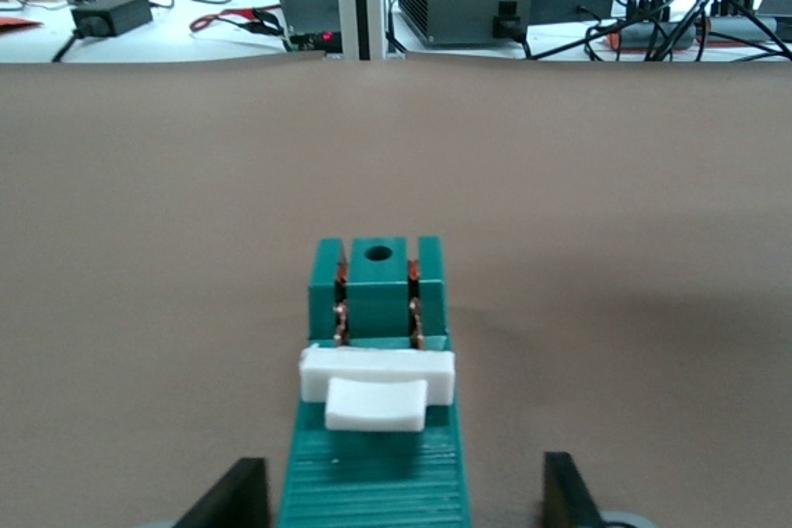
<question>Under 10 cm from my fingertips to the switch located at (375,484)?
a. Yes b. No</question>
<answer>a</answer>
